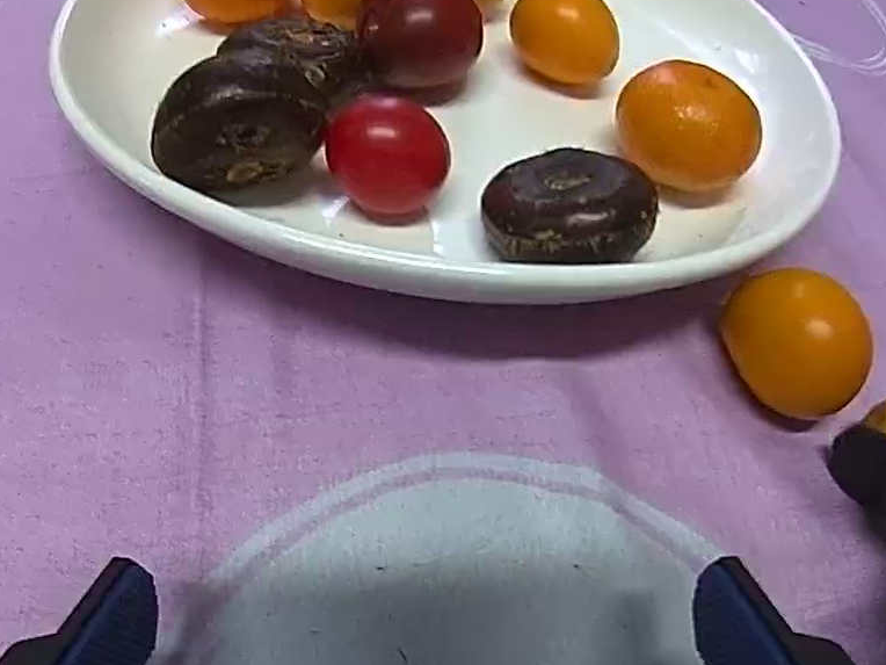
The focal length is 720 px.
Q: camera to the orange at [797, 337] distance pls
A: 148 millimetres
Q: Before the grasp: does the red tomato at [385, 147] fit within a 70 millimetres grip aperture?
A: yes
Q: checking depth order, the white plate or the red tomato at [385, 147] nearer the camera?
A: the red tomato
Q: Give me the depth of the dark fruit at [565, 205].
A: 153 millimetres
